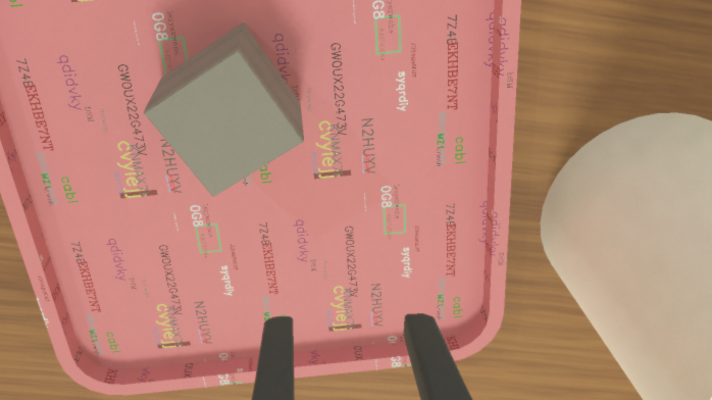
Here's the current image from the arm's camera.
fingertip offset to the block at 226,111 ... left 0.03 metres, up 0.01 metres, forward 0.10 metres
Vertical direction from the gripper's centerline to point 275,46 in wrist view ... up
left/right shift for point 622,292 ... right 0.10 metres
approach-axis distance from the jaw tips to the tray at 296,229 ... 0.15 metres
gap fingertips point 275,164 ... 0.15 metres
